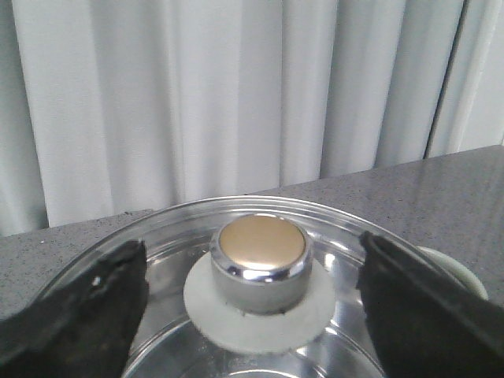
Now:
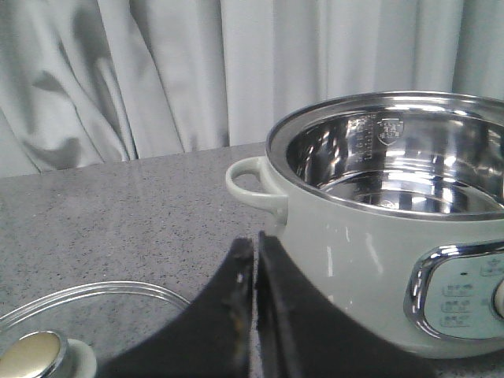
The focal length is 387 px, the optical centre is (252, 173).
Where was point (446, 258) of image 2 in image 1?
out of view
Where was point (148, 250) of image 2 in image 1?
out of view
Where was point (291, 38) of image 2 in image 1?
[128, 85]
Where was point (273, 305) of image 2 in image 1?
on the gripper
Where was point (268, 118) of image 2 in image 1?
[102, 184]
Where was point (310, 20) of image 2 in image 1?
[154, 63]
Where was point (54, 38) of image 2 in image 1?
out of view
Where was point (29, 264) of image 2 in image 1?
out of view
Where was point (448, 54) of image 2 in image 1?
[318, 112]
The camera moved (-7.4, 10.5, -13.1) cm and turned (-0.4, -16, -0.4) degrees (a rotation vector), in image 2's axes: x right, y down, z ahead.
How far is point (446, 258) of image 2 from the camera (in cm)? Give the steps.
Match in image 1: out of view, so can't triangulate
Depth by eye ~ 22.6 cm
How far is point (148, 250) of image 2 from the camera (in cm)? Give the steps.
Match in image 1: out of view, so can't triangulate
Depth by eye ~ 44.8 cm
